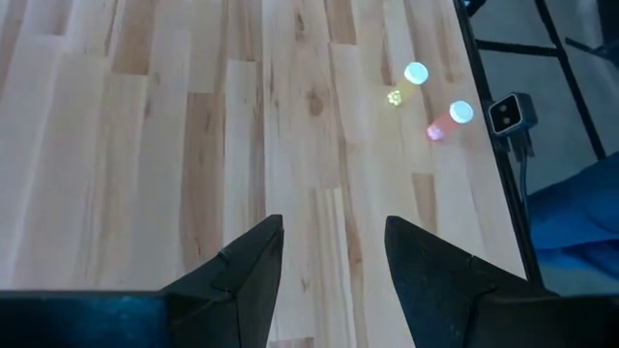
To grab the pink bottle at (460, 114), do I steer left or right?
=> right
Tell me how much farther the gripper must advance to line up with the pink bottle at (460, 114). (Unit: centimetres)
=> 27.1
